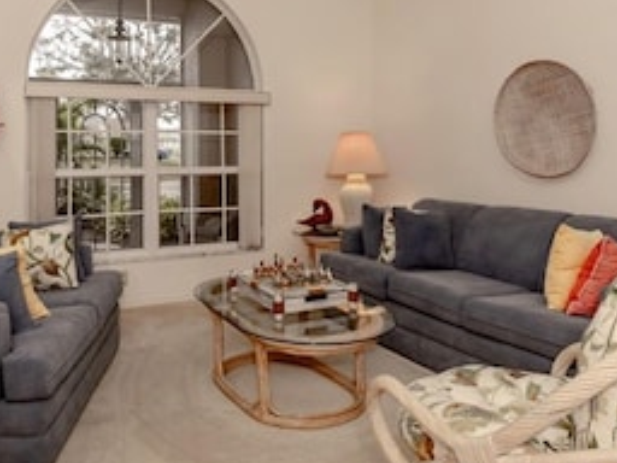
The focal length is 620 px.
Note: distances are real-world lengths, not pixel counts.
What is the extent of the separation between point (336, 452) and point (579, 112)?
242 cm

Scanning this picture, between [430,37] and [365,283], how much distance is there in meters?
2.07

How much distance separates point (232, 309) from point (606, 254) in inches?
67.6

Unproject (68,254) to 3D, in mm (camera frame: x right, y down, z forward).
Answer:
(-1319, 120, 3287)

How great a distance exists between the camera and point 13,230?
340cm

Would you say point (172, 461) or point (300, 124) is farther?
point (300, 124)

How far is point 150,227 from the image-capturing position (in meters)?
4.83

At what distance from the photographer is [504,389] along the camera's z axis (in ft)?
5.67

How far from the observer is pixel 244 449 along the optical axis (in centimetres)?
242

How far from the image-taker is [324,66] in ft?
17.5

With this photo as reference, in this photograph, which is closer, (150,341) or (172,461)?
(172,461)

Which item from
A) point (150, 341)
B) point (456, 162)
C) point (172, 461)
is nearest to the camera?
point (172, 461)

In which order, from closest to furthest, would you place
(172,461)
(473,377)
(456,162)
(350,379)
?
(473,377) → (172,461) → (350,379) → (456,162)

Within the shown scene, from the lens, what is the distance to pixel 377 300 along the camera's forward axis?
3.90 metres

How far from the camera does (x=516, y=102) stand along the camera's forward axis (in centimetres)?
404

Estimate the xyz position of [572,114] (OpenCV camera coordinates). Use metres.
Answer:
(1.49, -0.68, 3.69)

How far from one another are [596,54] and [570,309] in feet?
5.00

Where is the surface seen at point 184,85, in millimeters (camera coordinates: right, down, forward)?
(-1024, -1181, 4900)

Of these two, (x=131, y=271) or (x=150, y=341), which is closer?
(x=150, y=341)

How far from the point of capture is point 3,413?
82.1 inches

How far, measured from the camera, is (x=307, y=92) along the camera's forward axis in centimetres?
527

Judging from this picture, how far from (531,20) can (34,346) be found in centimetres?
339

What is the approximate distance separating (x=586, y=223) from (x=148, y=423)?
243 cm
